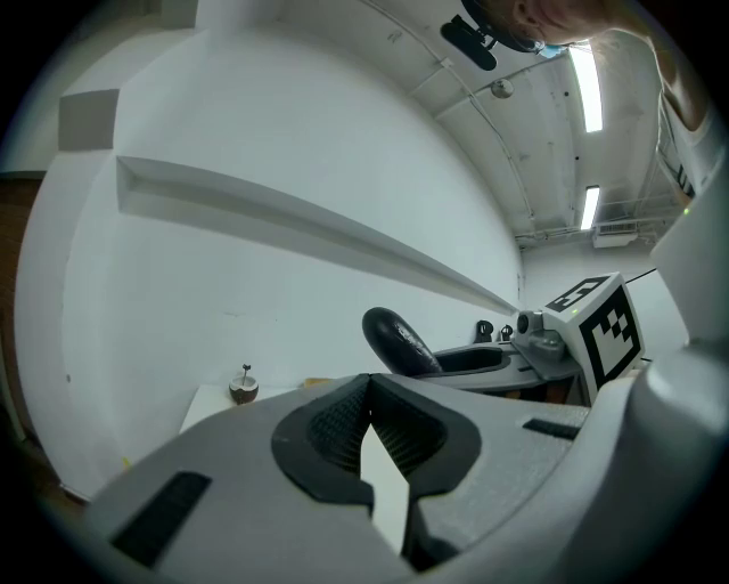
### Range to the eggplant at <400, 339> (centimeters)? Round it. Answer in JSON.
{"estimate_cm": 14}

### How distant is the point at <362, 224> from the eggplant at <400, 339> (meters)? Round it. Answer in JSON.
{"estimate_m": 0.67}

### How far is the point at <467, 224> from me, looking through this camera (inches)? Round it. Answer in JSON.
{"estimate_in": 56}

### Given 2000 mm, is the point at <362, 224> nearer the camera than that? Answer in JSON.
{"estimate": true}

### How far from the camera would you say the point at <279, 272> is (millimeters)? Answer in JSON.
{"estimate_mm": 661}

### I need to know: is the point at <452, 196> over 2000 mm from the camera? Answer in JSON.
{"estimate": false}

